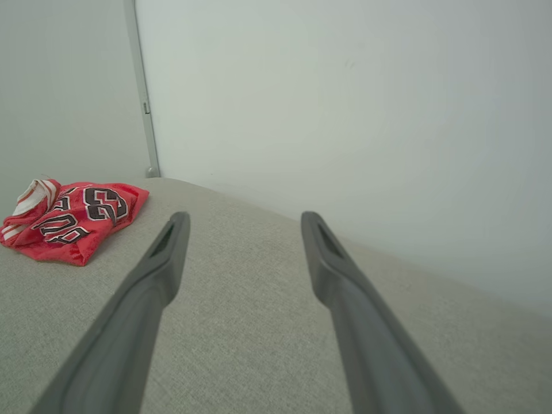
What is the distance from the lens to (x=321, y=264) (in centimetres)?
8.4

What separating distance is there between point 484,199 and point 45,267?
0.675 m

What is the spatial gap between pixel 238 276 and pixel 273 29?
0.521m

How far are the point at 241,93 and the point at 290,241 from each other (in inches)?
16.69

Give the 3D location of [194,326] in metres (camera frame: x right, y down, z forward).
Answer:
(-0.083, 0.122, 0.277)

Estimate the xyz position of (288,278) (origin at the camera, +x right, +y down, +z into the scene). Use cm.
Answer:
(1.5, 8.8, 35.6)

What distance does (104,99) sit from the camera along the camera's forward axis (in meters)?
0.768

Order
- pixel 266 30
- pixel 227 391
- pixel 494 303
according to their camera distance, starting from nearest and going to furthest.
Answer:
pixel 227 391 < pixel 494 303 < pixel 266 30

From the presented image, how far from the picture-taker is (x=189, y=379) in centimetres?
23.4

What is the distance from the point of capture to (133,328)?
6.2 centimetres

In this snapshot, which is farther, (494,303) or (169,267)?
(494,303)

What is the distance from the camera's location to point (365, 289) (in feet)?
0.250

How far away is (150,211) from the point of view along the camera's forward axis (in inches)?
18.78

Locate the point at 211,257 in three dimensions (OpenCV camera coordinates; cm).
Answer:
(-8.8, 6.9, 37.5)

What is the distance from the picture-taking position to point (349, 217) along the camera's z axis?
0.640 meters

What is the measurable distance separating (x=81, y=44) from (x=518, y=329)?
103.1 centimetres

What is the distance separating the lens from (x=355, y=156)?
0.587 metres

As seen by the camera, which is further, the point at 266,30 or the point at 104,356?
the point at 266,30

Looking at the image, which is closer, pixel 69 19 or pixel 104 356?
pixel 104 356

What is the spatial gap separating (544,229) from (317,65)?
1.536 ft

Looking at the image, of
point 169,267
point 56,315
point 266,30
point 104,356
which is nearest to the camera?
point 104,356

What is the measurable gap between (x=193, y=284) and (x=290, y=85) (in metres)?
0.470

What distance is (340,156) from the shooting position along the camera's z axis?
23.71 inches
